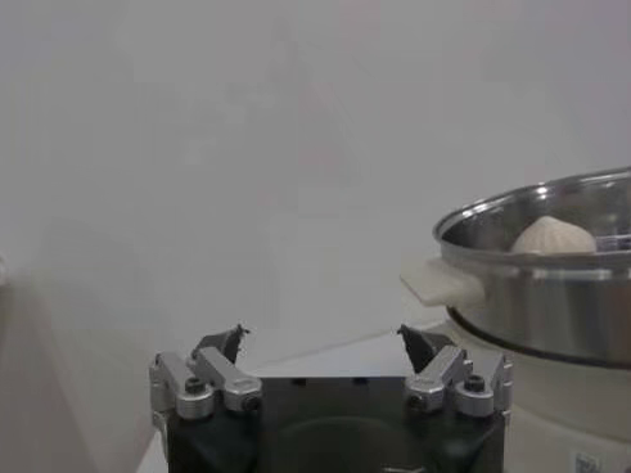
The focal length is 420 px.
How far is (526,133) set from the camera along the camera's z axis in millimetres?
687

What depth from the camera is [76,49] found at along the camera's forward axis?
23.04 inches

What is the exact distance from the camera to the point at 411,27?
0.635 m

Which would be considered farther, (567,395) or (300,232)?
(300,232)

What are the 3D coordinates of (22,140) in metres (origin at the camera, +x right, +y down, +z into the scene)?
(-0.430, -0.140, 0.599)

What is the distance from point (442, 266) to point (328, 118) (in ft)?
1.166

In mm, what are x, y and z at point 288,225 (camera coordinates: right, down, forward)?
(-44, -17, 671)

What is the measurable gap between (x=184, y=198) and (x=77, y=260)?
194mm

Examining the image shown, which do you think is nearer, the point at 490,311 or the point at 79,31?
the point at 490,311

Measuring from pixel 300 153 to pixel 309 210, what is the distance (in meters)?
0.089

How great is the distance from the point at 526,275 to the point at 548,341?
49 millimetres

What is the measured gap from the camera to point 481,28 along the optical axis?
2.128 ft

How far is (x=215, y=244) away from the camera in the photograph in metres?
0.663

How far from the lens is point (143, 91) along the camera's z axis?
606 mm

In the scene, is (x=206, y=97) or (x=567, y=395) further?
(x=206, y=97)

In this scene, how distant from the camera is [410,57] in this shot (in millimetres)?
643

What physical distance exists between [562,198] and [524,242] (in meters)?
0.085

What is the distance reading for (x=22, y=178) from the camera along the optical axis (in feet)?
1.998

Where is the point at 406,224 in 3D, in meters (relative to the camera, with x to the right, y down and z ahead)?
(0.147, -0.020, 0.694)

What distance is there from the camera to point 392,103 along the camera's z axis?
65.3cm

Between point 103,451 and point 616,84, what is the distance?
1.054 metres
